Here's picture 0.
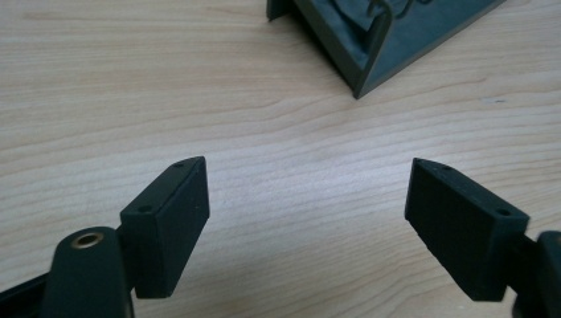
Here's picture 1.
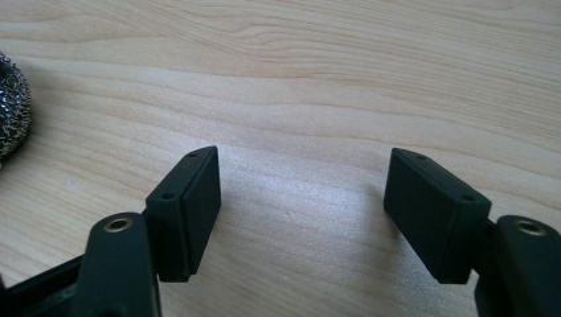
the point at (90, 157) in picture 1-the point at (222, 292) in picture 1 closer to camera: point at (222, 292) in picture 1
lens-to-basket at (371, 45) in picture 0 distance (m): 0.169
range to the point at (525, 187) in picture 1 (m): 0.115
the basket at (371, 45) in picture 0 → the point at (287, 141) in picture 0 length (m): 0.075
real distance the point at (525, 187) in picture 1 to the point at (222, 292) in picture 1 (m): 0.124
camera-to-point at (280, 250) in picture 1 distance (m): 0.101
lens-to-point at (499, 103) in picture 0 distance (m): 0.199
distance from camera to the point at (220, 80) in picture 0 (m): 0.180
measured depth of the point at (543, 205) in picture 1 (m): 0.111
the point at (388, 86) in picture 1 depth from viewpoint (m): 0.139
